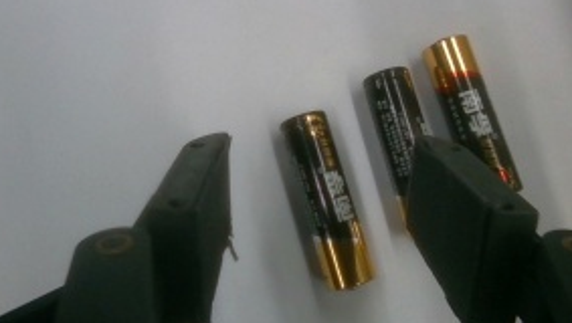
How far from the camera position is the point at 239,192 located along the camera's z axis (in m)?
0.130

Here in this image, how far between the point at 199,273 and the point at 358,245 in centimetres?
6.1

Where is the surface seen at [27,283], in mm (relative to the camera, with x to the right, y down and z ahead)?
(-72, 34, 122)

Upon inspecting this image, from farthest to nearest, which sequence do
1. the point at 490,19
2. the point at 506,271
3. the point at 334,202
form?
the point at 490,19
the point at 334,202
the point at 506,271

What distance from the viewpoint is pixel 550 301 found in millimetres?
61

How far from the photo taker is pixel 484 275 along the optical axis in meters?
0.072

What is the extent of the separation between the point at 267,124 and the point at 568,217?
97 mm

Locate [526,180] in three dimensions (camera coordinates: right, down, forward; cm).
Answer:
(7.4, 0.6, 13.7)

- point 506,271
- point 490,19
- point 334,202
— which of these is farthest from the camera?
point 490,19

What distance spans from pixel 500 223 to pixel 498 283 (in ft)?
0.035

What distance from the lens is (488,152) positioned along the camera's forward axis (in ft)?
0.401

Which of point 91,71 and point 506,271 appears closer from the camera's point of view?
point 506,271

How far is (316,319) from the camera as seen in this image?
5.00 inches

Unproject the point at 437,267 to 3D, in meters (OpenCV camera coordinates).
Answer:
(0.029, 0.020, 0.085)

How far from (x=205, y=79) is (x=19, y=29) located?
0.059 metres

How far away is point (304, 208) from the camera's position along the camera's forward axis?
129 millimetres

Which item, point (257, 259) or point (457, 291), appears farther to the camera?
point (257, 259)

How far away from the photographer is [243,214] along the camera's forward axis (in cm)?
12.9

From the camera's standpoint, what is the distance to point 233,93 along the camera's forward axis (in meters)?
0.133

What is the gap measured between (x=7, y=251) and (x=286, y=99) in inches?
3.56

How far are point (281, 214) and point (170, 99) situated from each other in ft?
0.157

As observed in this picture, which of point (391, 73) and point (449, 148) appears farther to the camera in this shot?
point (391, 73)

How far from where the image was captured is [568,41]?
14.4 cm
